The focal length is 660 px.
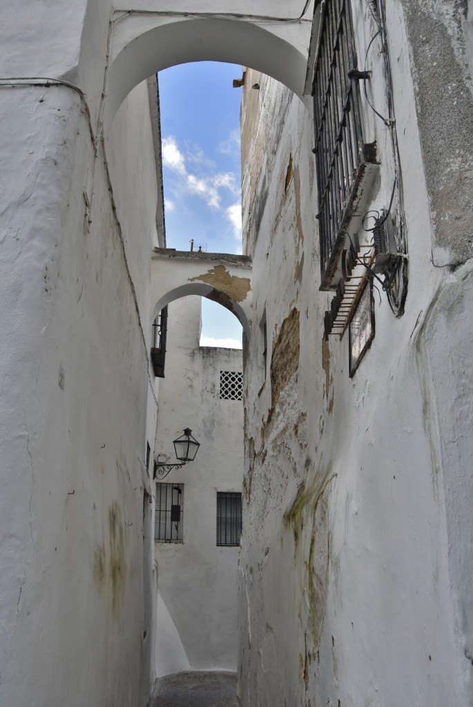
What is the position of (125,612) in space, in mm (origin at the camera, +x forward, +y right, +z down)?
(5395, -907, 2115)

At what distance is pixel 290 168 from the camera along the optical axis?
659 centimetres

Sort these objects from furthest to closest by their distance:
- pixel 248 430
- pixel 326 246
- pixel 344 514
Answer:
pixel 248 430 > pixel 326 246 > pixel 344 514

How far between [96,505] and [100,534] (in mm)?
243

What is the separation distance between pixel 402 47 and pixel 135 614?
5165 millimetres

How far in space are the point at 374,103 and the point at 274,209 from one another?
4.19 m

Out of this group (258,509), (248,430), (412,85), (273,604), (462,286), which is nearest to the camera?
(462,286)

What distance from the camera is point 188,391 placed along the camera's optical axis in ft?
41.4

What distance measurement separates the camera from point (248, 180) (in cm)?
993

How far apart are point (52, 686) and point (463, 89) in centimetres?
311

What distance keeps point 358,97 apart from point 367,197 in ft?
1.87

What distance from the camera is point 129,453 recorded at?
6.21 metres

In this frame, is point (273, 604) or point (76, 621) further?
point (273, 604)

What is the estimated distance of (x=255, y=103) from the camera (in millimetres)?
9523

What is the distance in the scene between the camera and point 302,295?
557 centimetres

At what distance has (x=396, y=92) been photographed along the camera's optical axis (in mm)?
2969

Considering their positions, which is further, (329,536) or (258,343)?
(258,343)

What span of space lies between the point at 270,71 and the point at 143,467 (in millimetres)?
4350

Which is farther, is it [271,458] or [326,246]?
[271,458]

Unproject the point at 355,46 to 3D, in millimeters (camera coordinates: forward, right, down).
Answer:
(3654, 660, -1696)

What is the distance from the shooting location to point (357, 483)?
3240 mm

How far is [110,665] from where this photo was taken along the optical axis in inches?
179

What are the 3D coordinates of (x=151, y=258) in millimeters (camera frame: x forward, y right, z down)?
(8938, -1148, -1283)
